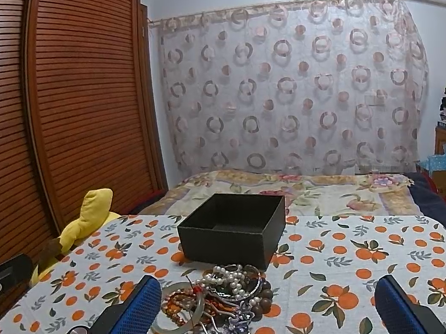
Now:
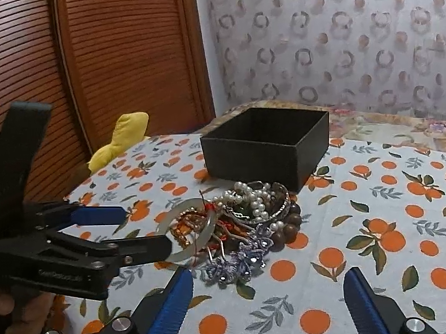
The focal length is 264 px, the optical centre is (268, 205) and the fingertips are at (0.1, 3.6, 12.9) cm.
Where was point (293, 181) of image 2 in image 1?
[261, 261]
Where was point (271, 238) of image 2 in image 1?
[252, 311]
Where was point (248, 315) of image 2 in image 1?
out of view
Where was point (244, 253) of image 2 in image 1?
[233, 325]
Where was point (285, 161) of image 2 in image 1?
[253, 246]
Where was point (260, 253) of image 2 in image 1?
[246, 324]
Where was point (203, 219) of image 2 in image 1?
[191, 299]
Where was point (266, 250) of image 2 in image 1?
[249, 321]
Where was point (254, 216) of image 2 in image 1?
[233, 294]
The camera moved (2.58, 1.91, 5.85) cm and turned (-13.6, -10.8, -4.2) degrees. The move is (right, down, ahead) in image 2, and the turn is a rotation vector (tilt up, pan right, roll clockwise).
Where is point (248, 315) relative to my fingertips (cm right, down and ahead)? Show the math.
Same point in image 1: out of view, so can't triangulate
Depth ≈ 17.8 cm
Right of the camera ≈ -1.4 cm
Down from the camera ≈ 7.9 cm
Offset = (right, down, depth) − fingertips = (-1.4, 7.9, 17.8) − (0.1, 3.6, 12.9) = (-1.5, 4.3, 4.9) cm
Between the fingers? no
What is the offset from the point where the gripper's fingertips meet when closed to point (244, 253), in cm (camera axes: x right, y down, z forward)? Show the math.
Same point in image 1: (233, 325)
Lens distortion: too large to triangulate
Depth ≈ 20.6 cm
Right of the camera = (x − centre x) × depth / focal length = (244 − 268) × 20.6 / 264 = -1.9 cm
Down from the camera = (y − centre y) × depth / focal length = (253 − 205) × 20.6 / 264 = 3.7 cm
Offset = (right, down, depth) − fingertips = (-1.9, 3.7, 20.6) − (0.1, 3.6, 12.9) = (-2.0, 0.1, 7.7) cm
Between the fingers? no
